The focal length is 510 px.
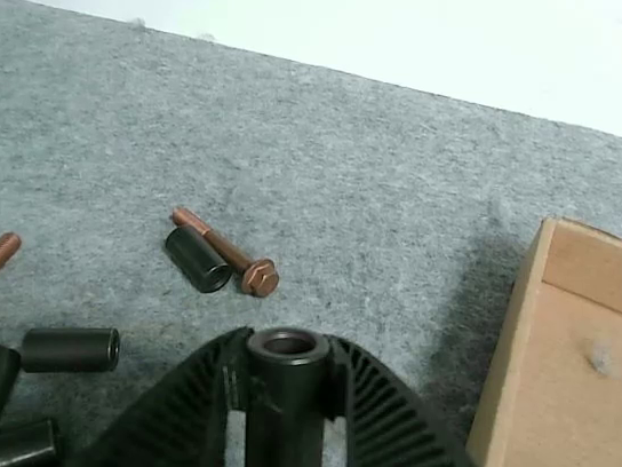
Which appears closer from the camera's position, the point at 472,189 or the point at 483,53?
the point at 472,189

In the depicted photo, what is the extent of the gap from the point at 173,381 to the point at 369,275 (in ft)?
0.580

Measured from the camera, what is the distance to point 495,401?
0.184 meters

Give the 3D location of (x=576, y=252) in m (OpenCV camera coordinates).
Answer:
(0.134, 0.010, 0.261)

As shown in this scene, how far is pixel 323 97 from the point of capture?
399 mm

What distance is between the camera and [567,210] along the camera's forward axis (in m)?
0.334

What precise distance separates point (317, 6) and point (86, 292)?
28.8 centimetres

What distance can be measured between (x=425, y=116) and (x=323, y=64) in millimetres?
101

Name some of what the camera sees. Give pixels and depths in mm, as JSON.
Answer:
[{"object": "black sleeve", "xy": [281, 413], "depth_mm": 113}, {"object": "cardboard box", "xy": [558, 350], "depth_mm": 248}]

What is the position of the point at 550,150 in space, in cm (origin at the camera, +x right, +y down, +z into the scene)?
(17.8, -6.1, 38.5)

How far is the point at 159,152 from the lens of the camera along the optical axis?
1.055 ft

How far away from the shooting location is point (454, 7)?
388 mm

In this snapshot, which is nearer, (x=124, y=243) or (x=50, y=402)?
(x=50, y=402)

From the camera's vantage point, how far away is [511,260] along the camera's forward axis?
0.291m

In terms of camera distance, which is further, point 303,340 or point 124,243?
point 124,243

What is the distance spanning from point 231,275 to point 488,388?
0.129 meters

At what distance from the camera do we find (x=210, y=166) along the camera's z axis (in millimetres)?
318

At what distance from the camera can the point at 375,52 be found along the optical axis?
42.1 centimetres
